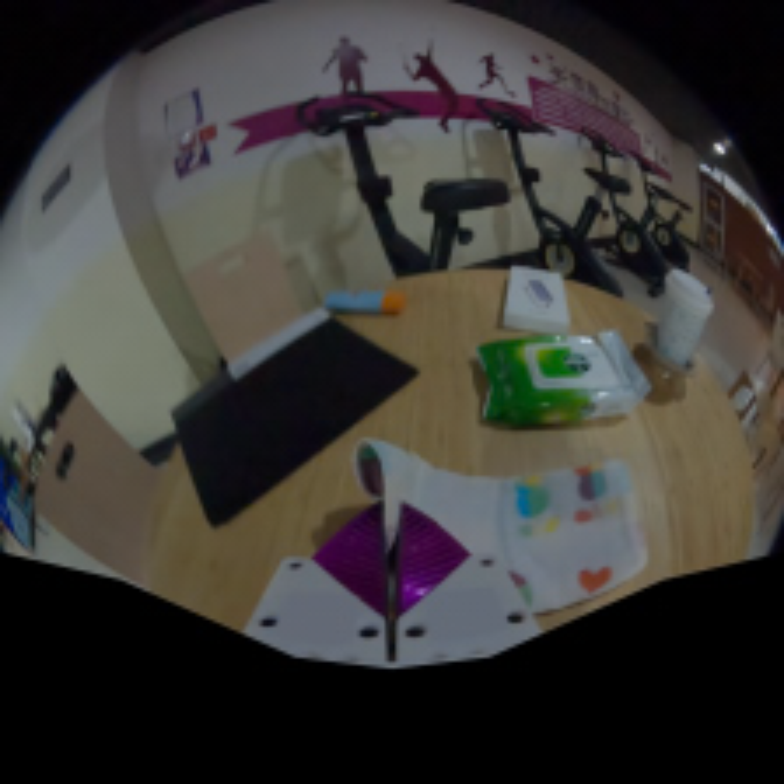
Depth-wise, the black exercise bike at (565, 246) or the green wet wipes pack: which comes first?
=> the green wet wipes pack
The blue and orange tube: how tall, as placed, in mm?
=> around 17 mm
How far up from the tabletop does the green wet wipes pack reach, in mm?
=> around 49 mm
